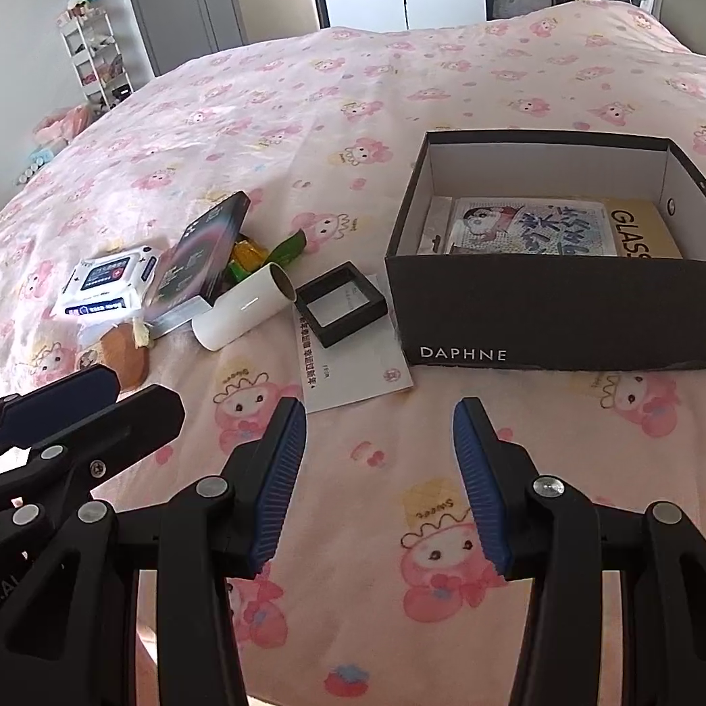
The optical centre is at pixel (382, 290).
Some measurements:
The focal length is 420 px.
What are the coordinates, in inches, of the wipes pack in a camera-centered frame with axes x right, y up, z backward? (-13.0, 0.7, -16.8)
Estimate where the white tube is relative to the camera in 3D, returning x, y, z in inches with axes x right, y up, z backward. (-4.8, -0.4, -14.2)
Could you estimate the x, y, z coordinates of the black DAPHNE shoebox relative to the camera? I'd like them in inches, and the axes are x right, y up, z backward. (5.8, -0.9, -11.4)
